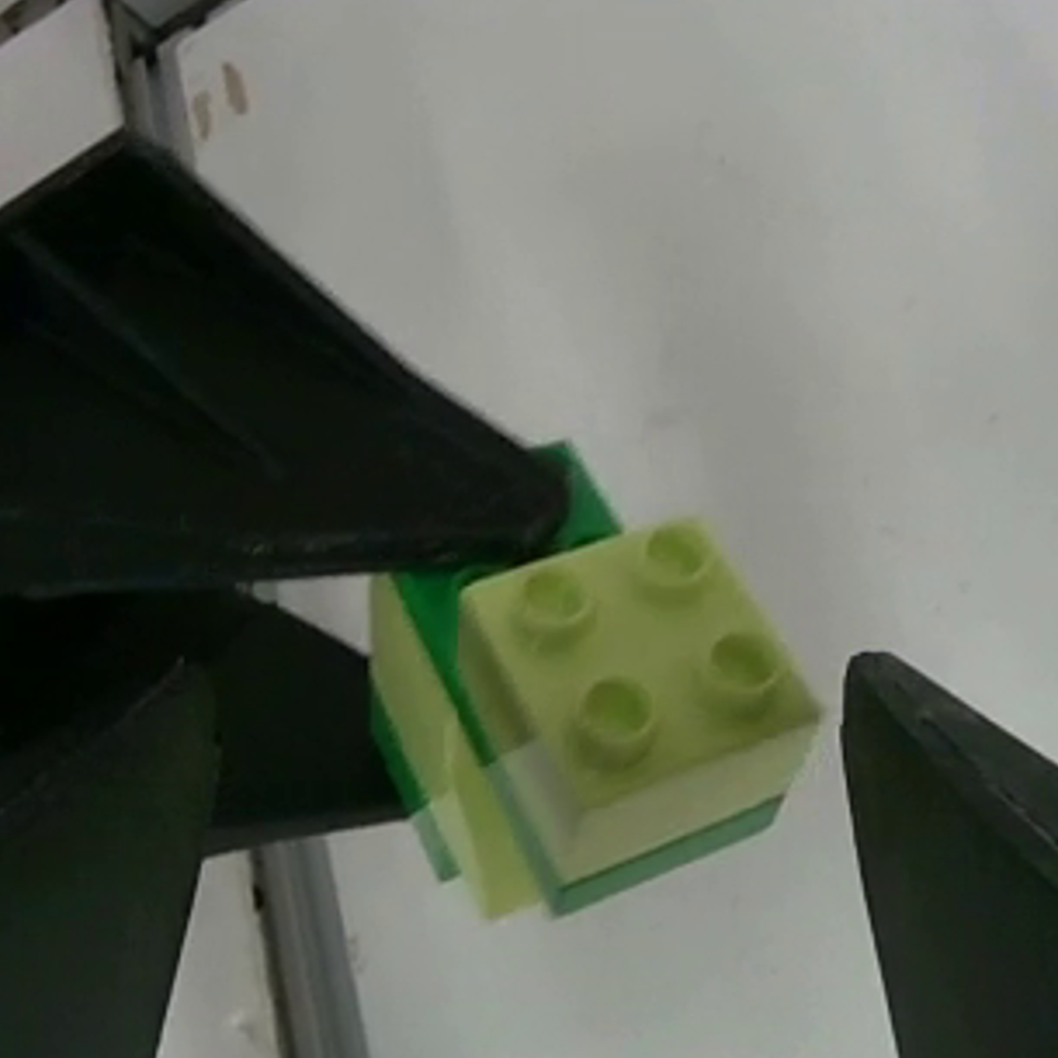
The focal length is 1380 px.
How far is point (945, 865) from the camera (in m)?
0.110
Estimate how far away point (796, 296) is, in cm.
45.1
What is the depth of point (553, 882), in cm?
16.0
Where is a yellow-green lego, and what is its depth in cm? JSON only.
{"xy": [650, 712], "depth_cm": 14.6}
